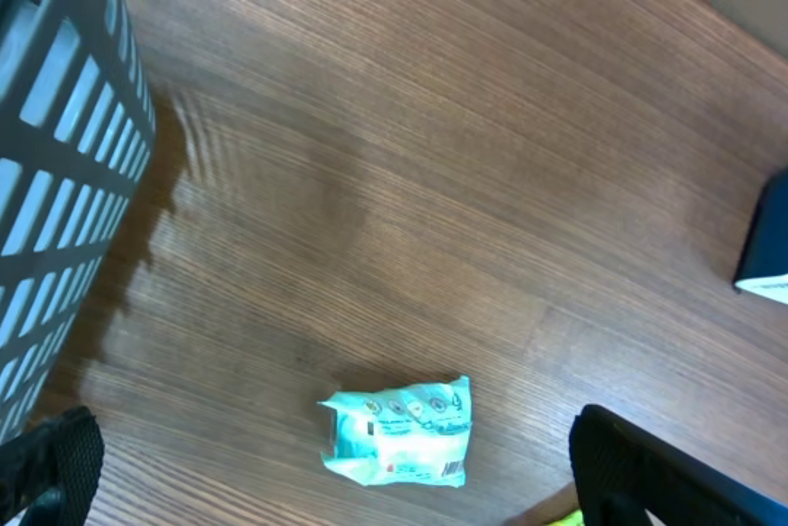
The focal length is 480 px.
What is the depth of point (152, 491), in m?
0.33
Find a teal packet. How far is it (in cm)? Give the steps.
Position in the image: (400, 437)
Edges: (332, 437), (469, 430)
Size in the image = √((469 - 332)² + (437 - 430)²) = 137 px
Real size ≈ 9.6 cm
Depth = focal length · real size / size in the image = 480 · 9.6 / 137 = 33.6 cm
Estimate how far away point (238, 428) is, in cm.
33.6
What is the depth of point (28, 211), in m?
0.15
